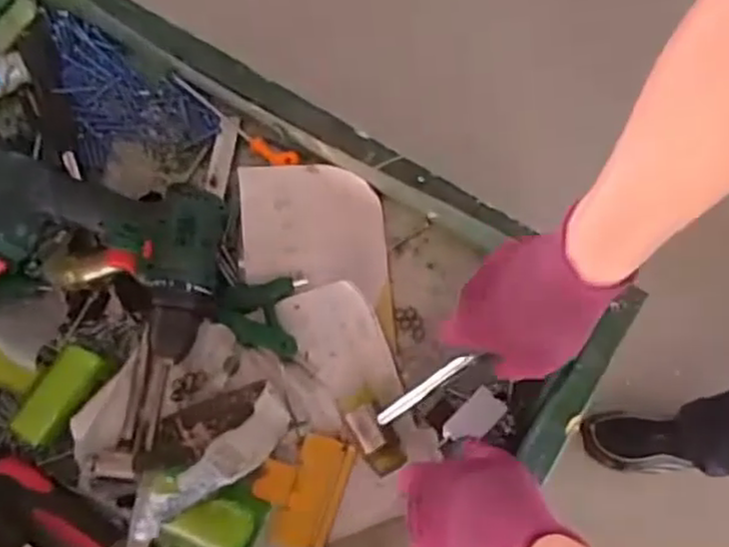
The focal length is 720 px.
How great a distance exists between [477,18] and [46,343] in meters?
0.938

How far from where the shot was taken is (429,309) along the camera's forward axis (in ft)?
2.210

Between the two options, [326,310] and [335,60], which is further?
[335,60]

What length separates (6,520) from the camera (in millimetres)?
643

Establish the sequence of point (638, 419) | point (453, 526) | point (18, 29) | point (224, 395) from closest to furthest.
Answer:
point (453, 526)
point (224, 395)
point (18, 29)
point (638, 419)

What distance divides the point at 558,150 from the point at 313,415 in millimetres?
942

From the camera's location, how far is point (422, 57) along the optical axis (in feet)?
4.403

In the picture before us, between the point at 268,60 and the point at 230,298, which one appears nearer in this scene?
the point at 230,298

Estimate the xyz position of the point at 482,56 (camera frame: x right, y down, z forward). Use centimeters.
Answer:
(22.0, -40.4, 132.9)

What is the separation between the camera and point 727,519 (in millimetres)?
1202

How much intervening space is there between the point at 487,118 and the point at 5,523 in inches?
41.72

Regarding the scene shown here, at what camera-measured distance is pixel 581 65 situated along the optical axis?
130.9cm

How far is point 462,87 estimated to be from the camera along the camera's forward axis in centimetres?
136.7

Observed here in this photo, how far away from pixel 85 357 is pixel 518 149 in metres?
0.989

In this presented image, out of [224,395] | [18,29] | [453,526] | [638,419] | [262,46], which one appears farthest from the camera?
[262,46]

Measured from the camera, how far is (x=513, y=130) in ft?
4.574

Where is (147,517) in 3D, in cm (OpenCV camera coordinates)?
(-16.8, 19.1, 57.8)

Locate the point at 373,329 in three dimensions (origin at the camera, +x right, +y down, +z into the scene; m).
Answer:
(0.008, 0.050, 0.644)

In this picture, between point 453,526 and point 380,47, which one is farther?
point 380,47

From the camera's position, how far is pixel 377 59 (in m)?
1.347

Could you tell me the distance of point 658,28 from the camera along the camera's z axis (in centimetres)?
124.5

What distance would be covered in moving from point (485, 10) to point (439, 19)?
0.275ft

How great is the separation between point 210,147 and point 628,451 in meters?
0.851
